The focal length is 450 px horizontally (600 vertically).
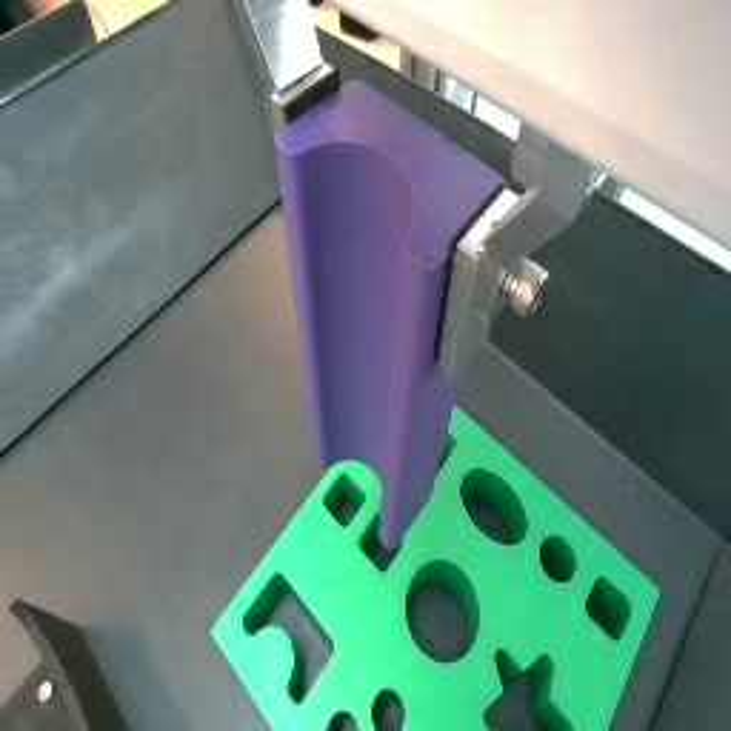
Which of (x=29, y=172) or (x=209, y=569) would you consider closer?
(x=209, y=569)

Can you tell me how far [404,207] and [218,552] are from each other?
33.1 cm

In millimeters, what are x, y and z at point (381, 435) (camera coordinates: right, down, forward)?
(11, 25, 213)

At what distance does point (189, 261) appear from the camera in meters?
0.520

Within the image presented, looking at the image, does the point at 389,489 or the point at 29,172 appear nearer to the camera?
the point at 389,489

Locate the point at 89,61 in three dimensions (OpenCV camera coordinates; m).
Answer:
(-0.275, -0.234, 0.453)

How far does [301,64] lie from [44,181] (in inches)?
17.51

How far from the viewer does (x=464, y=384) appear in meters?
0.446

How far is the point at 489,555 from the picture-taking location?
0.326 meters

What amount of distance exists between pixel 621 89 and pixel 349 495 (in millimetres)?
344

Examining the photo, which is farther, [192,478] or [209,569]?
[192,478]

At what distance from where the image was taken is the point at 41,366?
451 mm

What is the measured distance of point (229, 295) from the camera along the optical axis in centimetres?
51.2

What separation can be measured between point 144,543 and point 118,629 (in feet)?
0.176

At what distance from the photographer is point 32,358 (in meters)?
0.447

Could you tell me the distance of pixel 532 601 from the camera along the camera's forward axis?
311 mm

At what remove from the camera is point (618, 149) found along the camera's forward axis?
68 millimetres

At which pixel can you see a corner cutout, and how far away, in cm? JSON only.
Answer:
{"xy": [344, 501], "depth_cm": 39.0}
